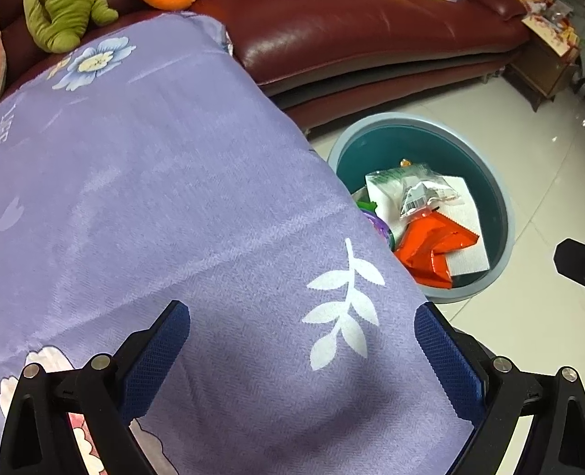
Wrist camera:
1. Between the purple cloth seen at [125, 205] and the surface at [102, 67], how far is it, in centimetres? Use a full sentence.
The real-world distance between the surface at [102, 67] and the purple cloth seen at [125, 205] is approximately 26 centimetres.
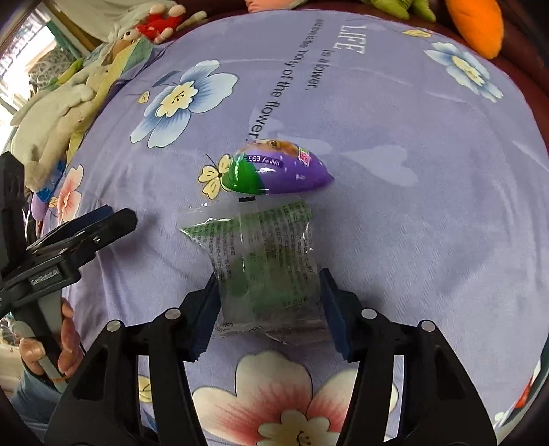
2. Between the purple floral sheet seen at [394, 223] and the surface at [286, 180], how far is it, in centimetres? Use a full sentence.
The real-world distance between the surface at [286, 180] and the purple floral sheet seen at [394, 223] is approximately 8 centimetres.
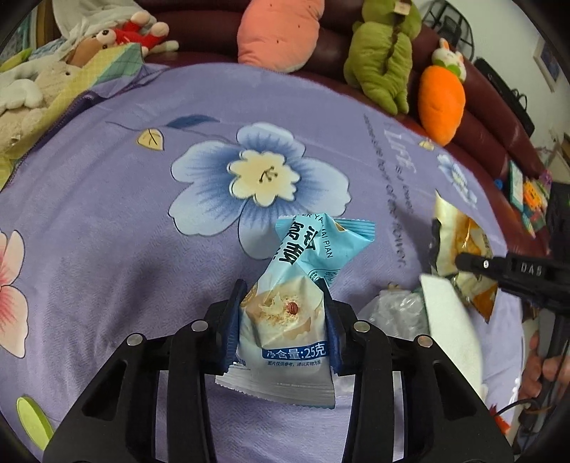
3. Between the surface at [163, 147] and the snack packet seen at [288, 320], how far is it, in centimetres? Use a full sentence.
The real-world distance between the snack packet seen at [288, 320] and the surface at [163, 147] is approximately 20 centimetres.
